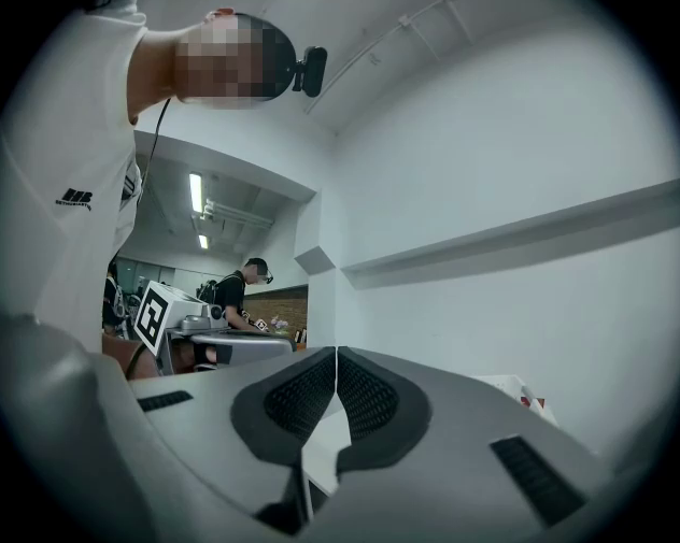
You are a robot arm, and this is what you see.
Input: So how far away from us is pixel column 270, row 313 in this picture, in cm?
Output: approx. 258.5cm
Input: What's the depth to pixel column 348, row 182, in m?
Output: approx. 1.231m
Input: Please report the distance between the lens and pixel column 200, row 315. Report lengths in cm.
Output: approx. 16.1cm
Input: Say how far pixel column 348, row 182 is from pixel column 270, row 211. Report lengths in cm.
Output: approx. 224.2cm
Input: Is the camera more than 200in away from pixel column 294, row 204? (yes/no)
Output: no
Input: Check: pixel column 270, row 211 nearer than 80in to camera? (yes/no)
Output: no
